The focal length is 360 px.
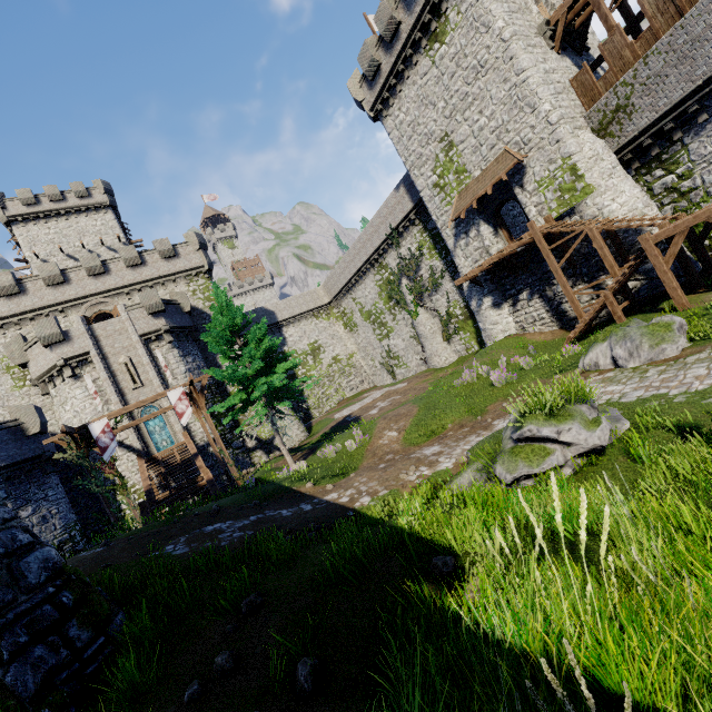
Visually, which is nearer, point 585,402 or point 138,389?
point 585,402

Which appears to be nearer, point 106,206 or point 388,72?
point 388,72

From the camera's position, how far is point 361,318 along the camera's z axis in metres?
45.2

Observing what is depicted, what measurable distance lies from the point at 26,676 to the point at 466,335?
3154 cm

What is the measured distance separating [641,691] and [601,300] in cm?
1713

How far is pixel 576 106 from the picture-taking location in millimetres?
18812

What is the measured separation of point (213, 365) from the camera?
33.6 metres

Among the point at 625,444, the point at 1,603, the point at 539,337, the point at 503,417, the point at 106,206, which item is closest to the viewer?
the point at 1,603

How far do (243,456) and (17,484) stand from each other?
14.1 metres

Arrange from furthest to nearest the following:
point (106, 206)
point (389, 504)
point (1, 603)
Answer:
point (106, 206) > point (389, 504) > point (1, 603)

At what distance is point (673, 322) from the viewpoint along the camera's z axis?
36.1 feet

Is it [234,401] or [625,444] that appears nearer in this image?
[625,444]

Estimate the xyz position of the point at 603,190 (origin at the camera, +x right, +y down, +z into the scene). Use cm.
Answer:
(1218, -813, 1752)

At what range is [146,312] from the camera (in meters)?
28.4

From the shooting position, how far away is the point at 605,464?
7.02 metres

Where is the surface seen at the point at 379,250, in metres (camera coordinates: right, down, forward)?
(2.45, -10.78, 36.50)

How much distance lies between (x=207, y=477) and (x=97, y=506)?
14812 millimetres

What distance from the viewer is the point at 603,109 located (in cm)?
1781

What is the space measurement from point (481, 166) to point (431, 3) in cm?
909

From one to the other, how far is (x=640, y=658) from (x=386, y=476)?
974cm

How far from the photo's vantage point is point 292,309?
153 ft

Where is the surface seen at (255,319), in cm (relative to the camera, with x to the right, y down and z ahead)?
(-1255, -451, 4438)

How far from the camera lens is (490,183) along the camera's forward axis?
2098cm
